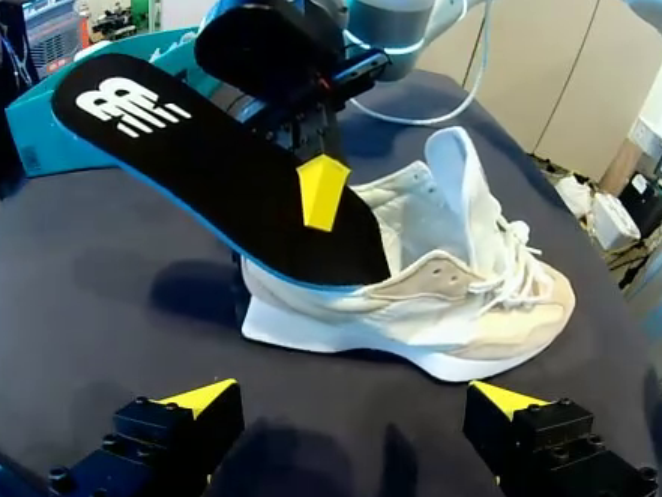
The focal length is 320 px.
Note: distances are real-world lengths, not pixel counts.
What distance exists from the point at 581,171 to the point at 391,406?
3115 mm

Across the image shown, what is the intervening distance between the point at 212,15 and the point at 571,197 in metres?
2.406

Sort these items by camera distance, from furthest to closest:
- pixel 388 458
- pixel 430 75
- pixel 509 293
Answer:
1. pixel 430 75
2. pixel 509 293
3. pixel 388 458

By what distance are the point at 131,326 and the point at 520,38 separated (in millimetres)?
2434

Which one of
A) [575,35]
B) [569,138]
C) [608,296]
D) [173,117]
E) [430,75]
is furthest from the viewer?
[569,138]

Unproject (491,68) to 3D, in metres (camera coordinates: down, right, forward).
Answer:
(-1.269, 1.073, 1.732)

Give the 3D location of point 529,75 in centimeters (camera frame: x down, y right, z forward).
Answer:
(-127.2, 138.1, 170.3)

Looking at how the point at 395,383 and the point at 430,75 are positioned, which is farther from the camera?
the point at 430,75

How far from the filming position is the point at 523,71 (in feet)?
5.546

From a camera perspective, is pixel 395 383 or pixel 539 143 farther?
pixel 539 143

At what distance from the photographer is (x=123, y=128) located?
10.1cm

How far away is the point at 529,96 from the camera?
5.973 feet

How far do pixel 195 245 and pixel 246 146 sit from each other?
170mm

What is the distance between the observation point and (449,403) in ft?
0.679

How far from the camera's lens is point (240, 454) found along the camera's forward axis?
171 millimetres

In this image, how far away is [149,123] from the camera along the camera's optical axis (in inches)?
4.37

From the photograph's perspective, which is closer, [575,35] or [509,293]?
[509,293]

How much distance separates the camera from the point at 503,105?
1.921 meters

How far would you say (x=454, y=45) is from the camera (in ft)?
5.473

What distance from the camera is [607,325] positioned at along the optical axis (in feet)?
0.880

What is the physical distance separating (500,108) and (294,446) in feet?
8.098

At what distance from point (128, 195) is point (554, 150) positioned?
113.21 inches

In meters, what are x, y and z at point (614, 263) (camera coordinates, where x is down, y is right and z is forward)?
(0.076, 2.010, 1.589)
